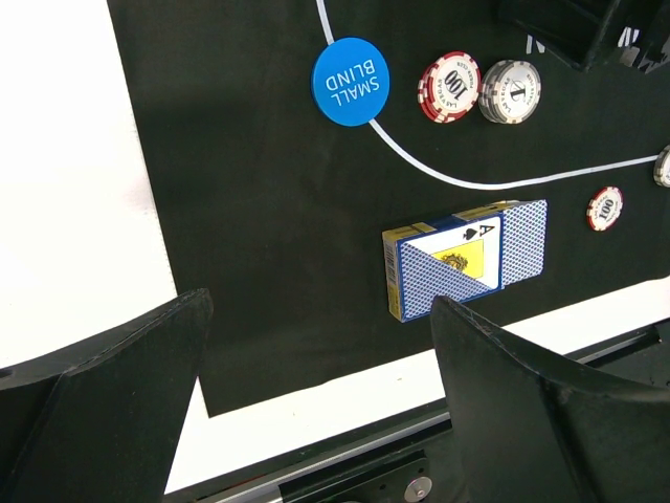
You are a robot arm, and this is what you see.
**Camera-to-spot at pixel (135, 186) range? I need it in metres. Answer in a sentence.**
The camera is 0.229m from the spot at pixel (135, 186).

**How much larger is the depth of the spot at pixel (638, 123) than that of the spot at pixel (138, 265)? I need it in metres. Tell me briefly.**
Roughly 0.105m farther from the camera.

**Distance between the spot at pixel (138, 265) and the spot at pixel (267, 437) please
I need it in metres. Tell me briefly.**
roughly 0.168m

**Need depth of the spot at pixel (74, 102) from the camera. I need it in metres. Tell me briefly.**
Roughly 0.207m.

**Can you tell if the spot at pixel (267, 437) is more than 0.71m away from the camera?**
Nope.

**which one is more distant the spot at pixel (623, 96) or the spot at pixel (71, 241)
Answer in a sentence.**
It's the spot at pixel (623, 96).

